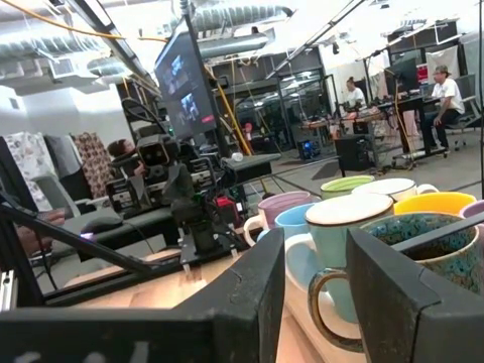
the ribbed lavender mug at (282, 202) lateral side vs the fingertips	left
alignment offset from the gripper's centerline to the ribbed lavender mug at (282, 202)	left by 0.8 inches, down by 6.2 inches
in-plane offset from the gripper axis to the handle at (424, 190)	right by 6.5 inches, down by 4.0 inches
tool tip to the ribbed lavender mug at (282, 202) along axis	15.3 inches
